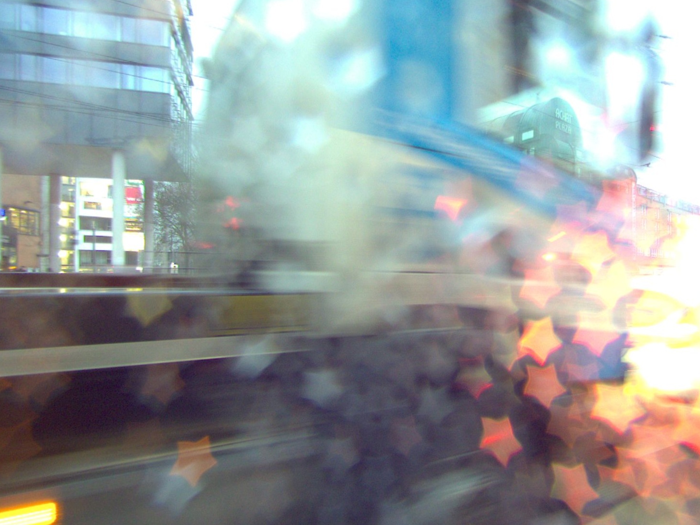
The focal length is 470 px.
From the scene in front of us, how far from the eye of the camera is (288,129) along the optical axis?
1786 millimetres

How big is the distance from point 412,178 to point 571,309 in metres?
0.98

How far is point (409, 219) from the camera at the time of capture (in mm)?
1469

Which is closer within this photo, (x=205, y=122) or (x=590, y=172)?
(x=590, y=172)

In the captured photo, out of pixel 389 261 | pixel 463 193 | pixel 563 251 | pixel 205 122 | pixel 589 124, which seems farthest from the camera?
pixel 205 122

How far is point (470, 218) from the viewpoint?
65.5 inches

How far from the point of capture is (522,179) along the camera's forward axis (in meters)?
1.88

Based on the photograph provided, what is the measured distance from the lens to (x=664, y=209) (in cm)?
216

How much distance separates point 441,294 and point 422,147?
490 mm

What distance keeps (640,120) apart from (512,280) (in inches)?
39.0

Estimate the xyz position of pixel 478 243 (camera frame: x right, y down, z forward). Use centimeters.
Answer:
(48, -7, 175)

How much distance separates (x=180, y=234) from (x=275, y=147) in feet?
4.05

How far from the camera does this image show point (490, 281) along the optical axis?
69.3 inches

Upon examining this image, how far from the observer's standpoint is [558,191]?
2001mm

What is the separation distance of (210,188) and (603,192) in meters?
1.76

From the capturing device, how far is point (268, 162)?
5.60ft

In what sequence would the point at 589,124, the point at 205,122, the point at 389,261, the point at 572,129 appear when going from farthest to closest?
the point at 205,122 → the point at 589,124 → the point at 572,129 → the point at 389,261

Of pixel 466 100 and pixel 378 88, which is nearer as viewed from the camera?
pixel 378 88

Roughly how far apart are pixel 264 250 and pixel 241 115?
1.75 ft

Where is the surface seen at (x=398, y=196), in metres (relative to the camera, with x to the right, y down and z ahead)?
(0.14, -0.19, 1.42)

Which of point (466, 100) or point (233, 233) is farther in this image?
point (233, 233)

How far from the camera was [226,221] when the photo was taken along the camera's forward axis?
2.21 m

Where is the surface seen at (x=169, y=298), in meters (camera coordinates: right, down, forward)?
(-0.65, 0.13, 1.72)
